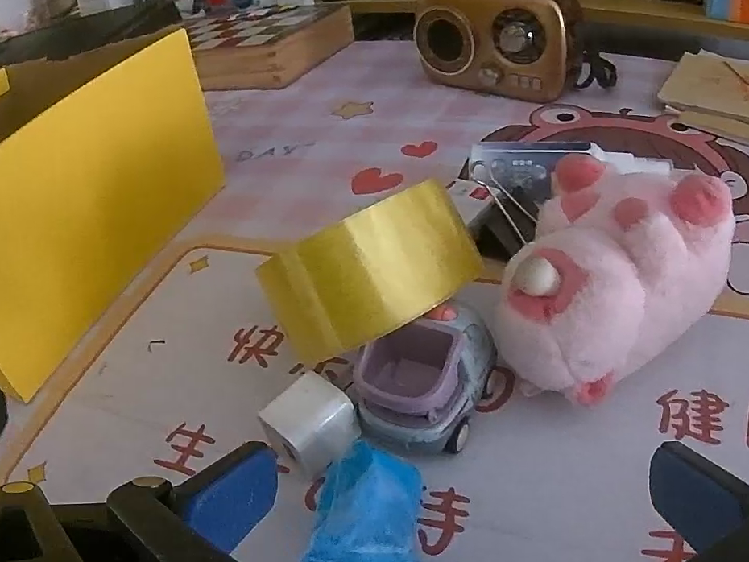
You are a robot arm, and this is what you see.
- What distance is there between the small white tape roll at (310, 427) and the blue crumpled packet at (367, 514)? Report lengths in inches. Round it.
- 2 in.
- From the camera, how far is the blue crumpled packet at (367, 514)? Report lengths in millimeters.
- 175 mm.
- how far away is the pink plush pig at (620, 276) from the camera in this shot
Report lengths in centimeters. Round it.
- 20 cm.
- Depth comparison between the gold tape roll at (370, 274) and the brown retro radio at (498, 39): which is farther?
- The brown retro radio.
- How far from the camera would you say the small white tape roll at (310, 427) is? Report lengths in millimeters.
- 206 mm.
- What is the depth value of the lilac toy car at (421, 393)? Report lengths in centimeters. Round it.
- 21 cm.
